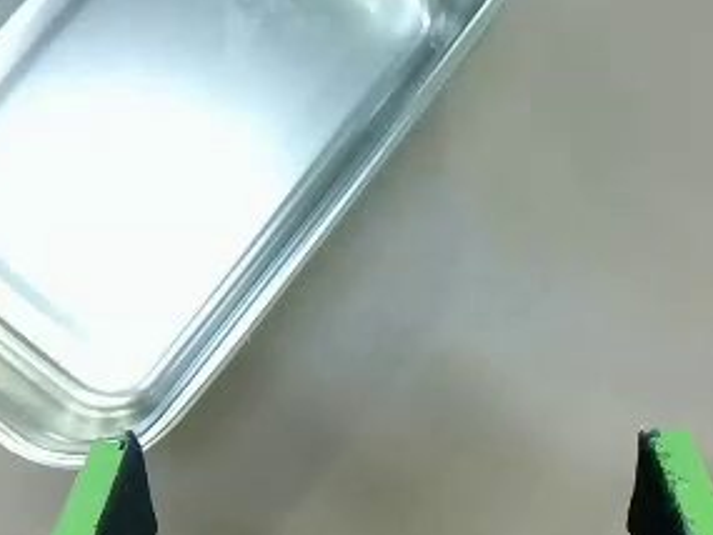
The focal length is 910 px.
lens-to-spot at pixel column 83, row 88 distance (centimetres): 25.4
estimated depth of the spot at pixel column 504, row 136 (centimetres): 27.1
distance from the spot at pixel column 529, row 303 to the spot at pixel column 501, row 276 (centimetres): 1.2
